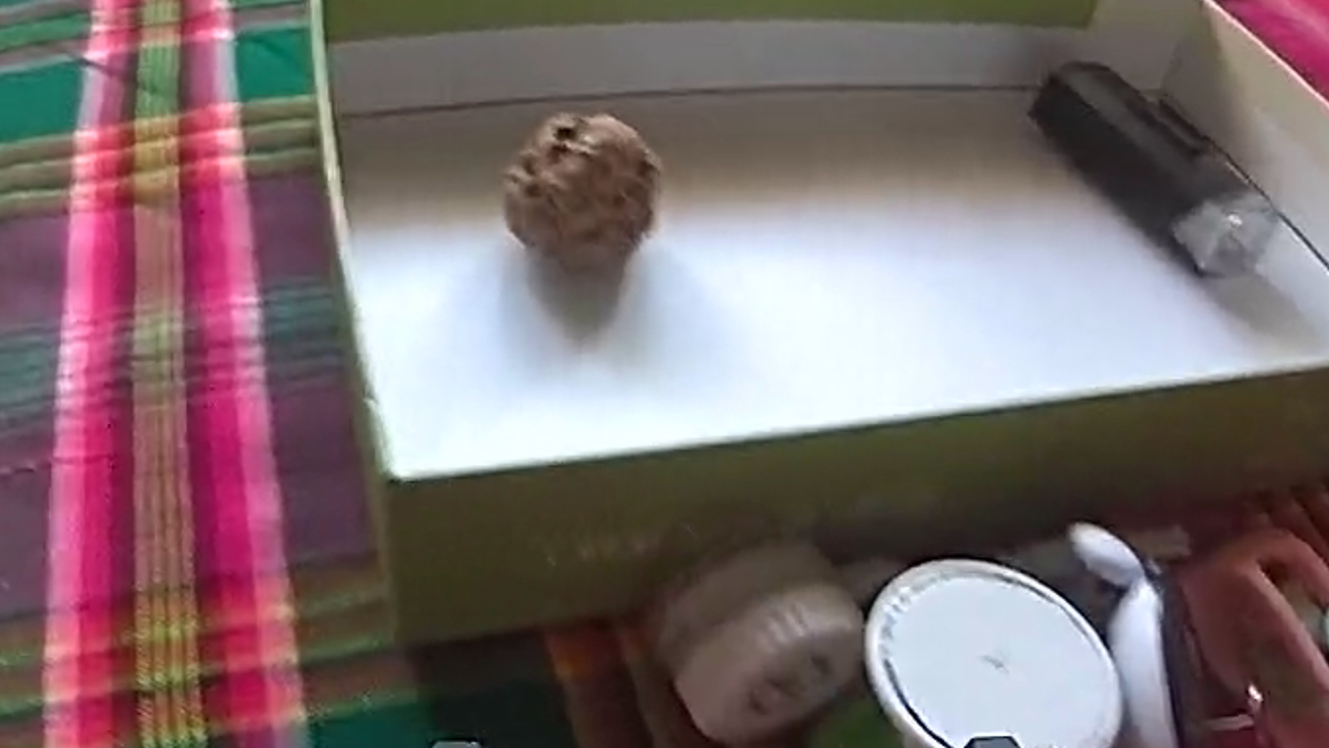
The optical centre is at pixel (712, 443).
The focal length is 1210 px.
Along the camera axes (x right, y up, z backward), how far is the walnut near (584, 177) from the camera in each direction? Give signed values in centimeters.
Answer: -2.5, 5.2, -21.4
